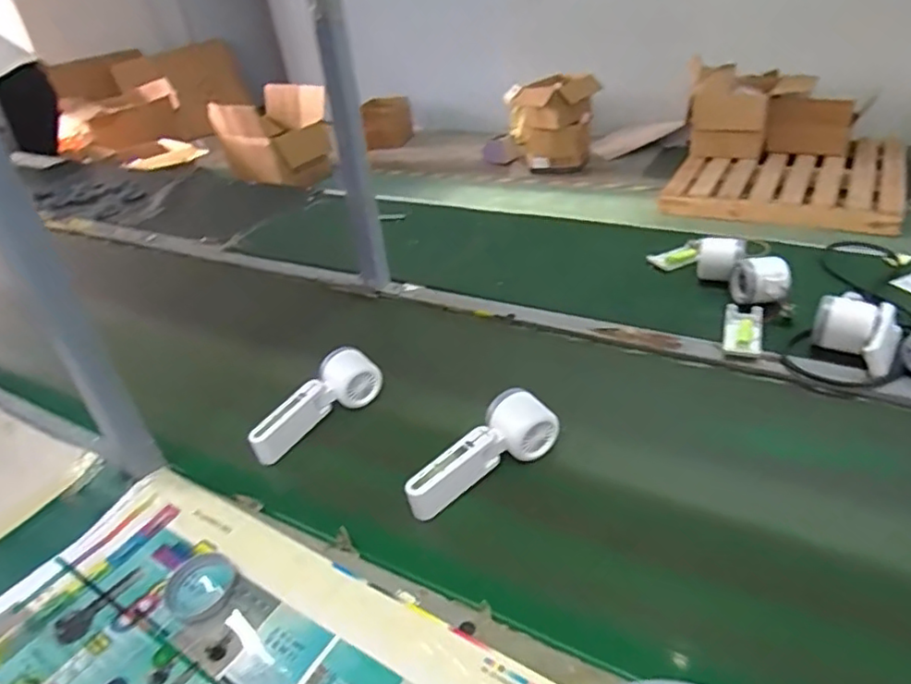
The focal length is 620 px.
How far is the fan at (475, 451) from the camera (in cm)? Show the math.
Opposite edges: (418, 520), (542, 402)
True span ≈ 16.8 cm
Span in the image = √((542 - 418)² + (520 - 402)²) = 171 px
Depth = focal length × true span / span in the image = 620 × 16.8 / 171 = 60.9 cm
